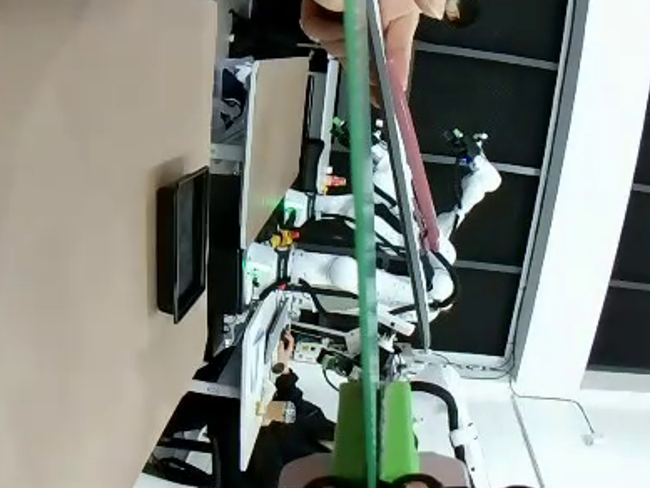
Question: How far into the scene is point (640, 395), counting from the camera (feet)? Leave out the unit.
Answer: 16.4

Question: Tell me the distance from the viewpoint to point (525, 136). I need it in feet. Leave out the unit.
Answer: 15.2

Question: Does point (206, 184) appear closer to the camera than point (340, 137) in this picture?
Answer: Yes.

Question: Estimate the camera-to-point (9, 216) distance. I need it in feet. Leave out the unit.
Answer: 1.3

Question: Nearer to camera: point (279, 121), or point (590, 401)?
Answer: point (279, 121)

